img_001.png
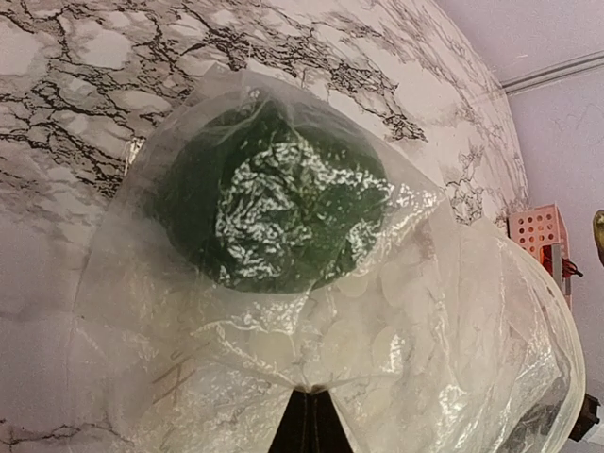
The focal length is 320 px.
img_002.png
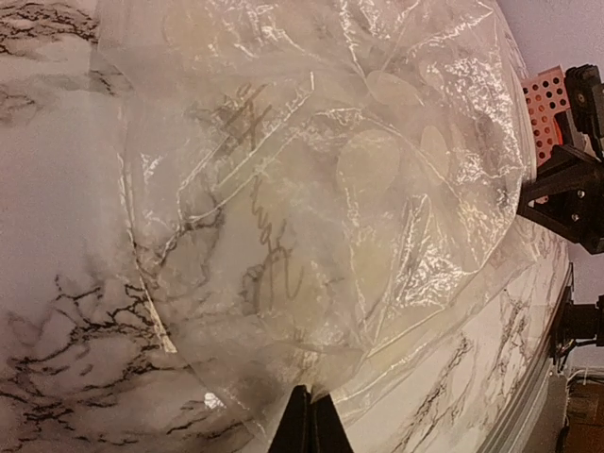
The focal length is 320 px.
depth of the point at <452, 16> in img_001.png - 46.5 cm.
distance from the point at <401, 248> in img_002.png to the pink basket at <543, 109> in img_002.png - 34.0 cm.
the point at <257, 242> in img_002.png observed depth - 10.4 cm.
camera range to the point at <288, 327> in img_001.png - 14.0 cm.
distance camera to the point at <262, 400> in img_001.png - 12.9 cm.
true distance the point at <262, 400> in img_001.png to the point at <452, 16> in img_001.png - 66.0 cm.
